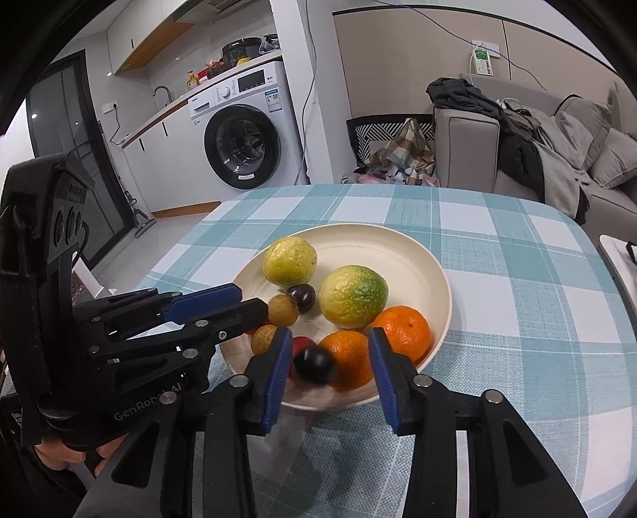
19 centimetres — is the point at (137, 356) closer than that to the camera? Reply YES or NO.
Answer:
YES
70 centimetres — is the point at (176, 105) closer than that to the camera? Reply YES or NO.
Answer:
NO
40 centimetres — is the point at (458, 174) closer than that to the camera? Reply YES or NO.
Answer:
NO
20 centimetres — is the point at (369, 376) closer than that to the camera? Reply YES or NO.
Answer:
YES
7 centimetres — is the point at (361, 438) closer than that to the camera? Reply YES or NO.
Answer:
NO
240 centimetres — is the point at (378, 178) closer than that to the camera? Reply YES or NO.
Answer:
YES
